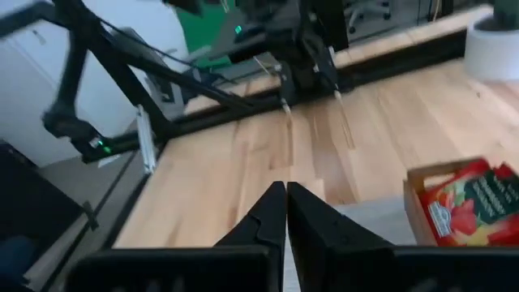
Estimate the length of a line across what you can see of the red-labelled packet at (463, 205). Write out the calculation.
Real span ≈ 4.7 cm
Edge pixels: (449, 180), (476, 226)
Span in the image = sqrt((476 - 449)^2 + (226 - 180)^2) = 53 px
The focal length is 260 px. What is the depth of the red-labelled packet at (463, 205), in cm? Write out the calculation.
Depth = focal length * real span / span in the image = 260 * 4.7 / 53 = 23.1 cm
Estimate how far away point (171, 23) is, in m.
3.02
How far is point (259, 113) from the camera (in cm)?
59.2
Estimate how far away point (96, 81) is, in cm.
286.9
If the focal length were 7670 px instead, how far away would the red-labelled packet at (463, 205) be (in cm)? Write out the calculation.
Depth = focal length * real span / span in the image = 7670 * 4.7 / 53 = 680.2 cm
